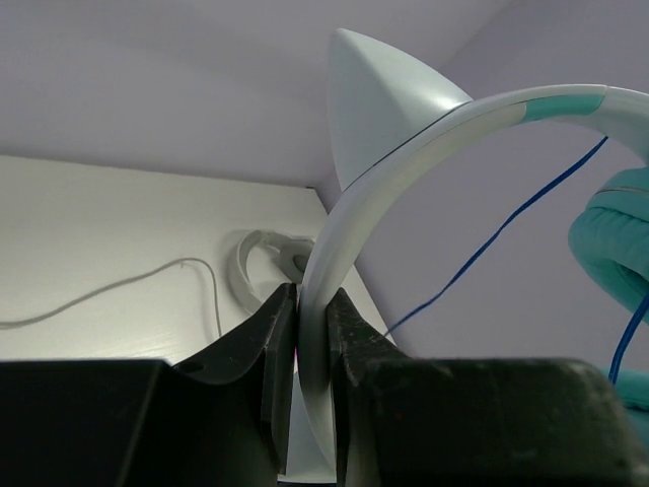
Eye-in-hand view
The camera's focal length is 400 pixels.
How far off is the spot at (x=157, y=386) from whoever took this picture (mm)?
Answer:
About 37 mm
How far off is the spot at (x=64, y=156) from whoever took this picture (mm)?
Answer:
About 582 mm
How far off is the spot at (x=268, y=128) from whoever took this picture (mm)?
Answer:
About 747 mm
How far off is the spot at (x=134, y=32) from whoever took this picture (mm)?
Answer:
About 471 mm
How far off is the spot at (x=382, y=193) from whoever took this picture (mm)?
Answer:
About 115 mm
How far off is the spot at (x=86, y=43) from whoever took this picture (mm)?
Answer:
About 457 mm
